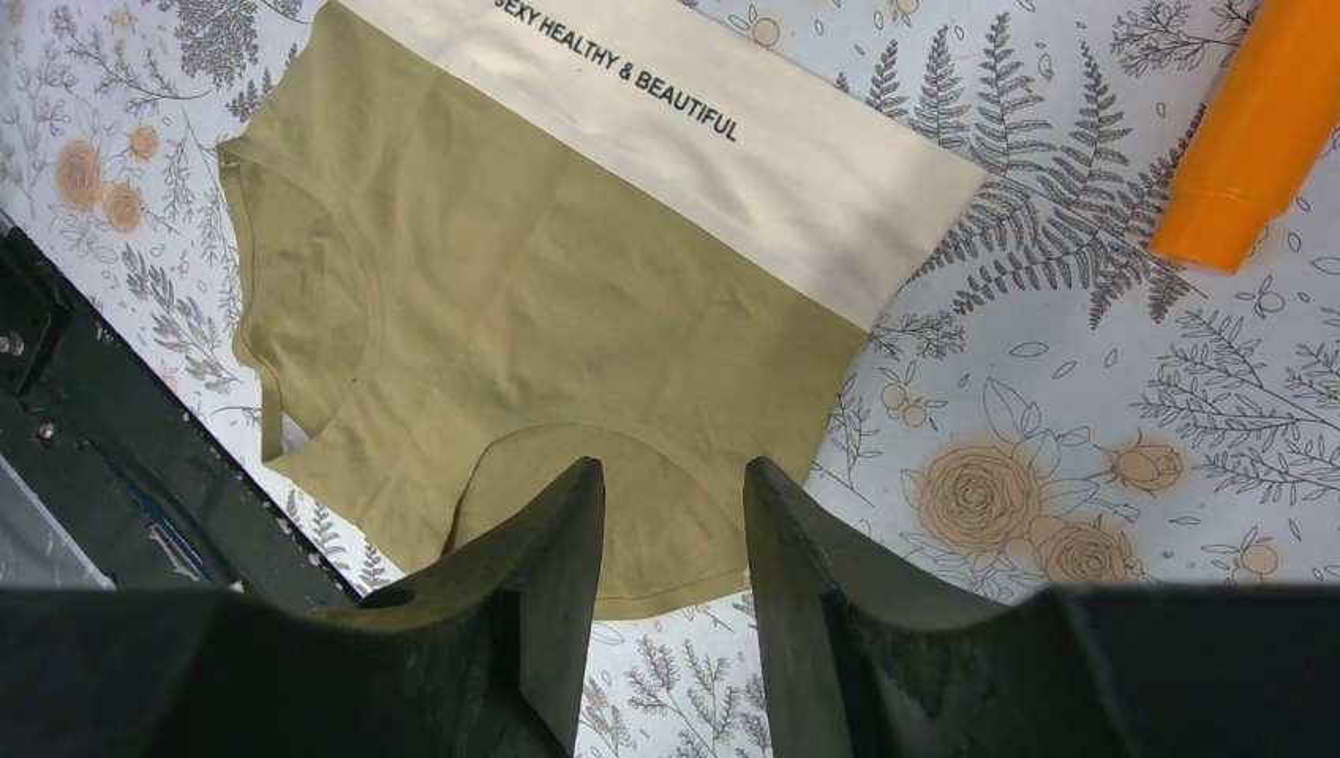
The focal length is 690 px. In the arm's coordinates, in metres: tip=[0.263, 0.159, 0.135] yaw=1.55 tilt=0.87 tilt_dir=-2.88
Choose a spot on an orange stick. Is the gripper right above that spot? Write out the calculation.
Orange stick: pixel (1249, 142)
Spot straight below the gripper: (779, 418)
Offset right in the image ≈ 0.143 m
Offset up in the image ≈ 0.087 m
Image right, in the arm's axes = (cos(yaw), sin(yaw)) = (cos(1.55), sin(1.55)) = (0.021, 1.000)
Image up, in the arm's axes = (-sin(yaw), cos(yaw)) = (-1.000, 0.021)
Move = offset right × image right + offset up × image up = 0.143 × (0.021, 1.000) + 0.087 × (-1.000, 0.021) = (-0.084, 0.145) m
New position = tip + move = (0.263, 0.159) + (-0.084, 0.145) = (0.179, 0.304) m
Length of the move = √((-0.084)² + 0.145²) = 0.168 m
Lined up (within 0.02 m)? 0.168 ≥ 0.02, so no
